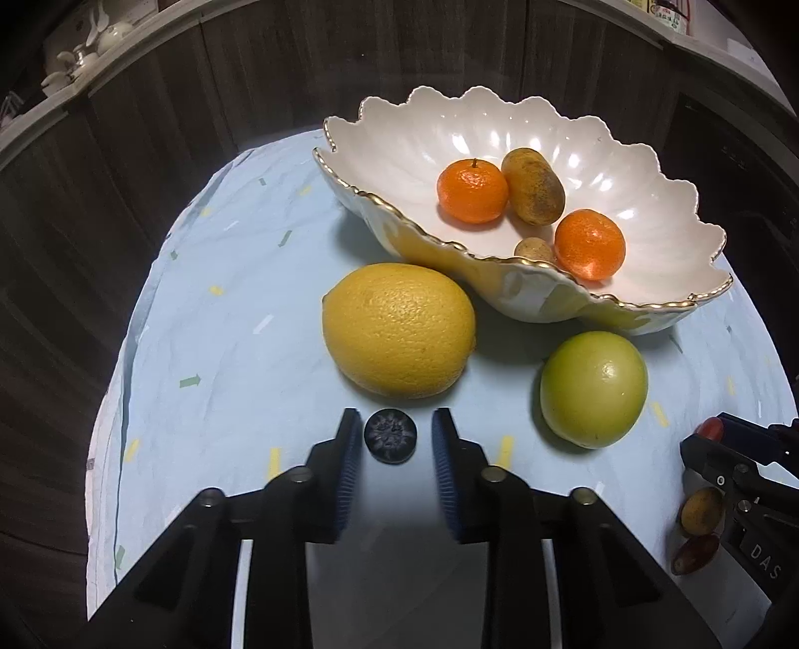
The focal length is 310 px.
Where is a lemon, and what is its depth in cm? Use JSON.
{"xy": [398, 325], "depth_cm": 9.8}
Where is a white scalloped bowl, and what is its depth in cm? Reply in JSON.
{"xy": [384, 163], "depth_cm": 20.0}
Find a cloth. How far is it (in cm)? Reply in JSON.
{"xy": [225, 386], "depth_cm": 13.5}
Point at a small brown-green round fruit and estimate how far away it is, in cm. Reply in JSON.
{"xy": [537, 194], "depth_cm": 14.8}
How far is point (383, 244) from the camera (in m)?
0.12
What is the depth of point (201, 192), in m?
0.24
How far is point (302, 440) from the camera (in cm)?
12.2
